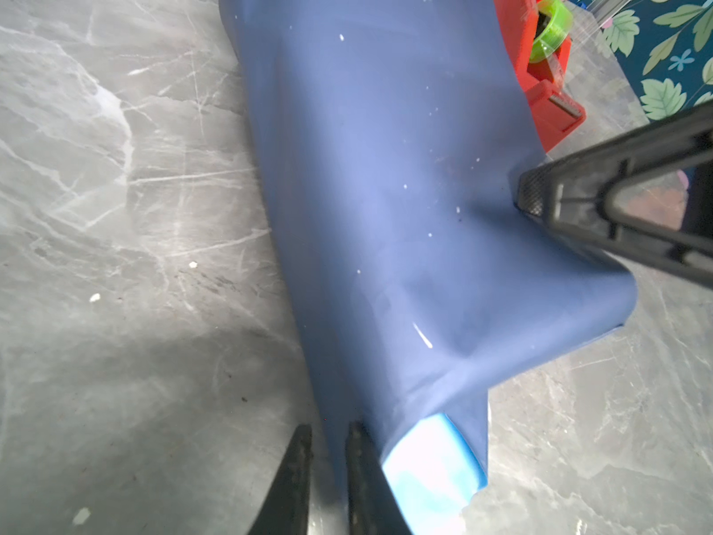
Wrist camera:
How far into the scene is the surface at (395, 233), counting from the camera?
9.8 centimetres.
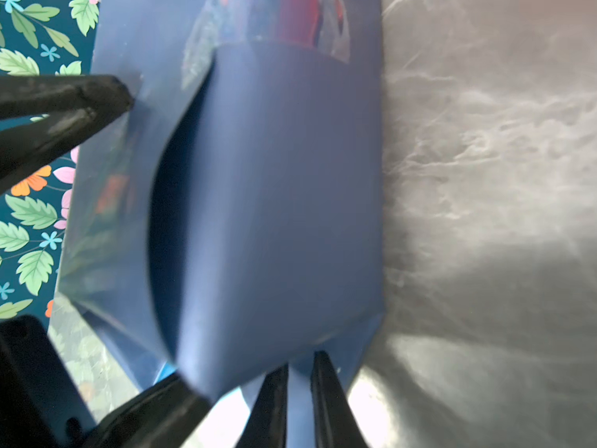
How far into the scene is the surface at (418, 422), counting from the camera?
9.4 centimetres.
